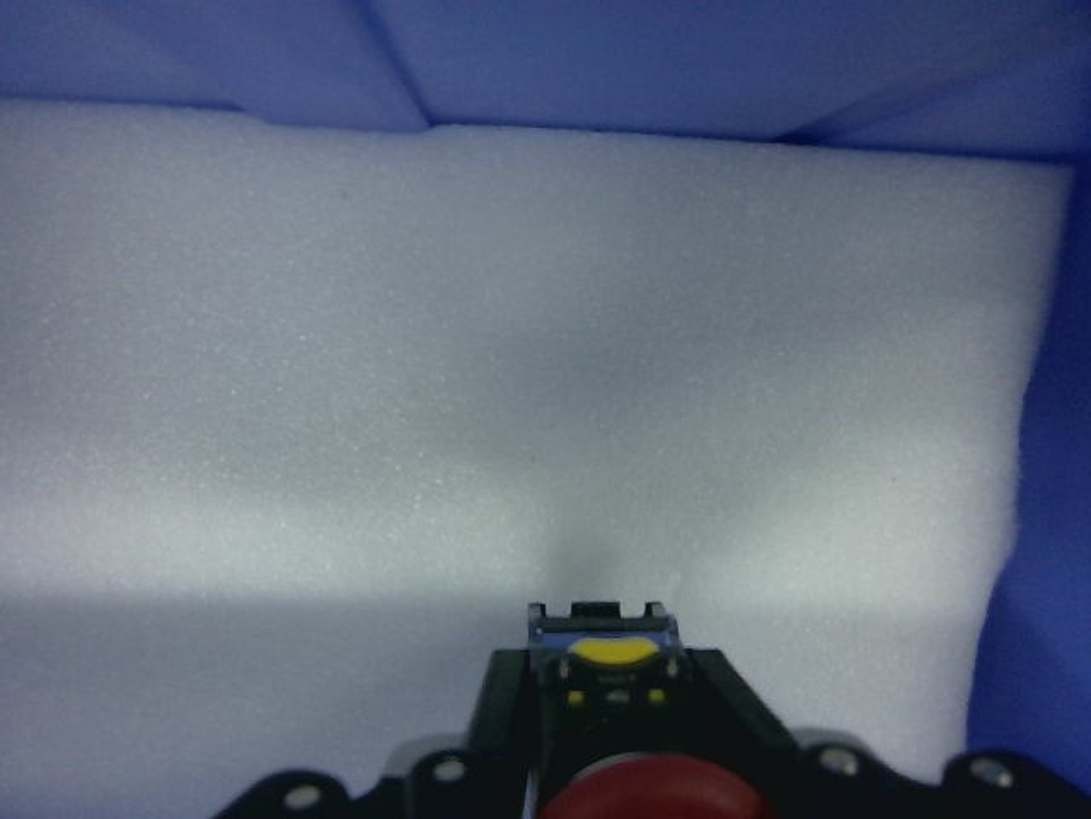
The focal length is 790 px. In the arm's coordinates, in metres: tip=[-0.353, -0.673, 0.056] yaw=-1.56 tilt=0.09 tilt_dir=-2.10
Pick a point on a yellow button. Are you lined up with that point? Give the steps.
Yellow button: pixel (597, 649)
Going straight down, the gripper lands at: (586, 623)
Error right in the image ≈ -0.004 m
Error up in the image ≈ 0.018 m (measured parallel to the ground, though from here the point appears below the landing spot)
Image right, in the arm's axes = (cos(yaw), sin(yaw)) = (cos(-1.56), sin(-1.56)) = (0.011, -1.000)
Image up, in the arm's axes = (-sin(yaw), cos(yaw)) = (1.000, 0.011)
Move = error right × image right + error up × image up = -0.004 × (0.011, -1.000) + 0.018 × (1.000, 0.011) = (0.018, 0.004) m
Target = tip + move = (-0.353, -0.673) + (0.018, 0.004) = (-0.335, -0.669) m
Length of the move = √(0.018² + 0.004²) = 0.018 m
Lined up (within 0.02 m)? 0.018 < 0.02, so yes
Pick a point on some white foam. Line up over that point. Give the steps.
White foam: pixel (350, 396)
Going straight down, the gripper lands at: (586, 623)
Error right in the image ≈ -0.053 m
Error up in the image ≈ 0.059 m
Image right, in the arm's axes = (cos(yaw), sin(yaw)) = (cos(-1.56), sin(-1.56)) = (0.011, -1.000)
Image up, in the arm's axes = (-sin(yaw), cos(yaw)) = (1.000, 0.011)
Move = error right × image right + error up × image up = -0.053 × (0.011, -1.000) + 0.059 × (1.000, 0.011) = (0.058, 0.054) m
Target = tip + move = (-0.353, -0.673) + (0.058, 0.054) = (-0.295, -0.619) m
Length of the move = √(0.058² + 0.054²) = 0.079 m
Lined up already (within 0.02 m)? 0.079 ≥ 0.02, so no
